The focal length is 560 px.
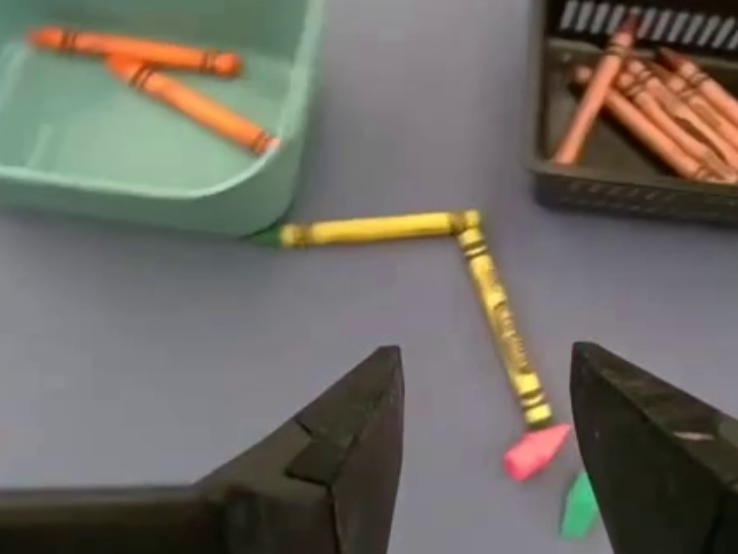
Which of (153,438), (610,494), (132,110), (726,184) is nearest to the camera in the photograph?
(610,494)

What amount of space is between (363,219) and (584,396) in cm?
15.0

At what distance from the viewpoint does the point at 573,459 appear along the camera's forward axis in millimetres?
195

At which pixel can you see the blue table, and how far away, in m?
(85, 372), 0.219 m

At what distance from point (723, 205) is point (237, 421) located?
0.623 ft

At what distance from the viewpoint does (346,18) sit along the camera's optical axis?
0.26 meters

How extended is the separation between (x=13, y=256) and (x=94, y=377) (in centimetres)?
6.2

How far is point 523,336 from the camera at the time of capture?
0.690ft

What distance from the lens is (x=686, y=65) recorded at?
0.23m

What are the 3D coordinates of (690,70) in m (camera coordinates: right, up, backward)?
(0.138, 0.089, -0.230)

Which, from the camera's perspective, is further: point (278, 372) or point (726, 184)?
point (278, 372)

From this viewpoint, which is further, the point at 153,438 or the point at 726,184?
the point at 153,438

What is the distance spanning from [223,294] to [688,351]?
7.09 inches

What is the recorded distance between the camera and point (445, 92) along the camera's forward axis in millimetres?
248

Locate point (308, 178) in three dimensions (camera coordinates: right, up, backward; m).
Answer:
(-0.024, 0.041, -0.238)

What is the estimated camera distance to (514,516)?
0.19m

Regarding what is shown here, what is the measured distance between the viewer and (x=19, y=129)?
251mm

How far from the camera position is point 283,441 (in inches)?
2.73
